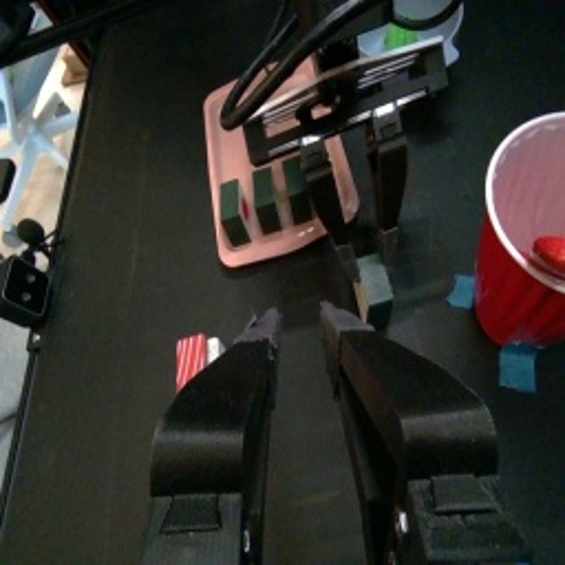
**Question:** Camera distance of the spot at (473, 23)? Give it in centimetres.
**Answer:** roughly 43.6 centimetres

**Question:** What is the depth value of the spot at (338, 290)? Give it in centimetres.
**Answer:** roughly 32.7 centimetres

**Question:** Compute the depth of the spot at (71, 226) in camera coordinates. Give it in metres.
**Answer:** roughly 0.431 metres

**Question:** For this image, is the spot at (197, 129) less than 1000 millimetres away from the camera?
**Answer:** yes

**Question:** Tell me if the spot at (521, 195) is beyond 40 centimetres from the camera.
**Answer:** no

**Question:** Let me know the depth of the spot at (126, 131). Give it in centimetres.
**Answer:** roughly 48.4 centimetres

